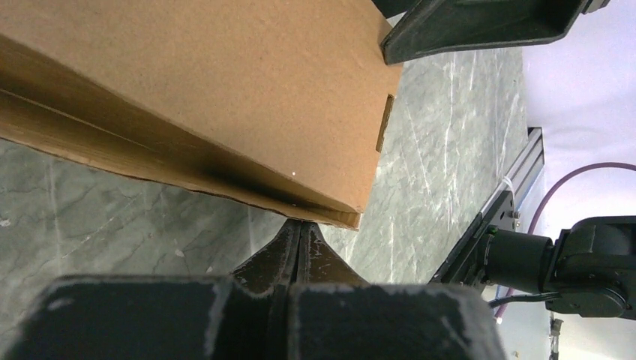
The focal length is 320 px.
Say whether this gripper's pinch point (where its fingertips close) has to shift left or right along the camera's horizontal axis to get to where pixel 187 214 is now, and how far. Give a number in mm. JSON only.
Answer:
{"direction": "left", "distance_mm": 52}

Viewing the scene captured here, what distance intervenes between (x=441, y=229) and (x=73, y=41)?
308 mm

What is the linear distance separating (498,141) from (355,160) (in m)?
0.344

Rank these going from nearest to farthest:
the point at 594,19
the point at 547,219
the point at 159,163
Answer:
1. the point at 159,163
2. the point at 594,19
3. the point at 547,219

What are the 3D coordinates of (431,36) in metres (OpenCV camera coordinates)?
(0.051, -0.065, 0.144)

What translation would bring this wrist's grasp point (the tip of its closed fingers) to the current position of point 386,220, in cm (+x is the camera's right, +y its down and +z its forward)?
(5.9, 1.2, 9.9)

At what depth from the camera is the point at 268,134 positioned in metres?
0.109

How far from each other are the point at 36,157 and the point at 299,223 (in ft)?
0.304

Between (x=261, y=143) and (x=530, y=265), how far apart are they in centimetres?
33.0

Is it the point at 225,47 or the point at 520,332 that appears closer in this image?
the point at 225,47

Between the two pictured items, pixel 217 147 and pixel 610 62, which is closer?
pixel 217 147

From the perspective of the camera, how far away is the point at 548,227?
61.0 centimetres

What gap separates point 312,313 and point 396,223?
0.235 m

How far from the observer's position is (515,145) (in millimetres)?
456

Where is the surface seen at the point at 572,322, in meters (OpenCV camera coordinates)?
(0.678, 0.372, 0.849)

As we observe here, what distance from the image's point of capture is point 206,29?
3.67 inches

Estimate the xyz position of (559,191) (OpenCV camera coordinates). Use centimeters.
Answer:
(42.9, 1.7, 56.6)

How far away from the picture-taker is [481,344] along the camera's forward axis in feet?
0.100

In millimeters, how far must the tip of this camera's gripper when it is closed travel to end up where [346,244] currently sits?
77

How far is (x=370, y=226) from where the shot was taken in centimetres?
23.5

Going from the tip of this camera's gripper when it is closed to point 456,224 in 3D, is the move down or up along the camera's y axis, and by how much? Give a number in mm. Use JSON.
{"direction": "down", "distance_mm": 27}

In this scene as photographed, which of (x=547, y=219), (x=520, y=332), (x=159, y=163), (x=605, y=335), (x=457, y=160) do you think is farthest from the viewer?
(x=605, y=335)

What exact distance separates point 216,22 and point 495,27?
12.5 cm

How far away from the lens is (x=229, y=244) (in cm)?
15.9

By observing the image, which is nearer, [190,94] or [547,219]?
[190,94]

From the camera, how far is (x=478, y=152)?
0.364 meters

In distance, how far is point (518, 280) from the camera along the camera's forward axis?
33.0 cm
